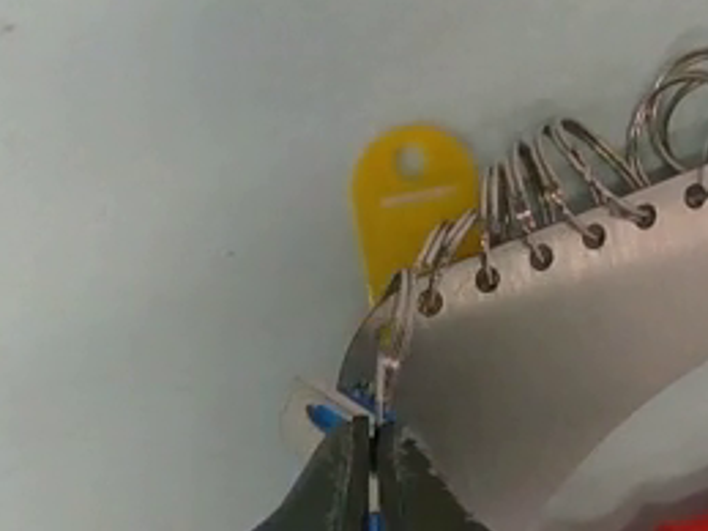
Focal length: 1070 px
depth reading for the yellow tag: 18 cm.
